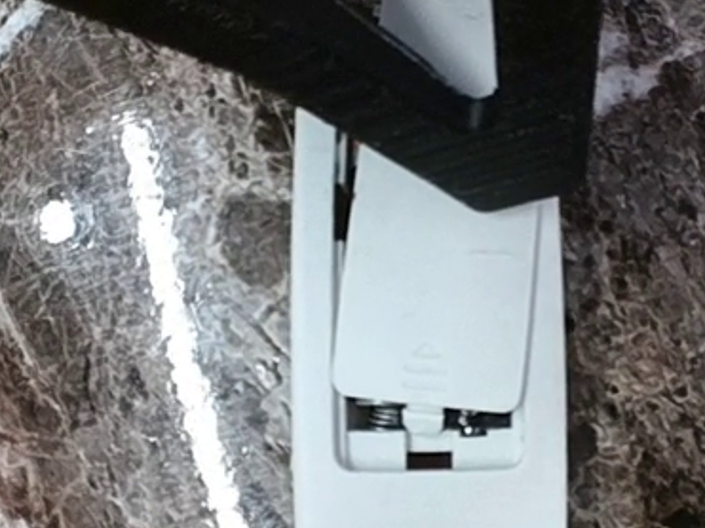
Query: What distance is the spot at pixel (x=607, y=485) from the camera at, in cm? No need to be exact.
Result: Depth: 9 centimeters.
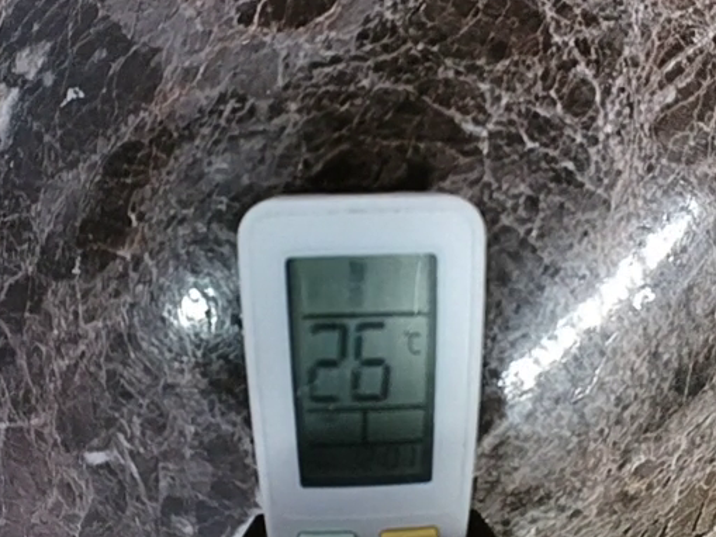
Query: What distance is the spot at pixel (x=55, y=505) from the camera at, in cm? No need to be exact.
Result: Depth: 10 centimeters.
